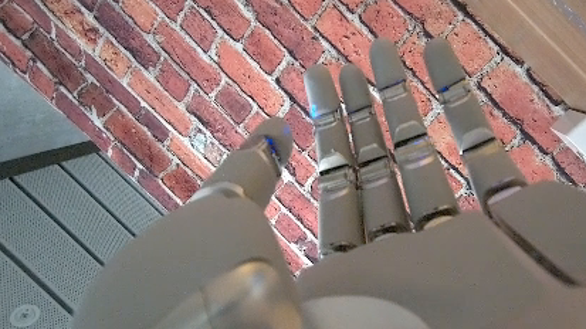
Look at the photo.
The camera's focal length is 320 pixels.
Input: I need the actual distance from pixel 250,13 to pixel 293,92, not the on-screen one. Answer in a sentence.
Output: The estimated distance from pixel 293,92 to pixel 250,13 is 168 millimeters.
Input: Is a brick wall visible? (Y/N)
Output: Y.
Input: Pixel 16,314 is how far from the camera? Answer in a sentence.
Output: The depth of pixel 16,314 is 1226 millimeters.
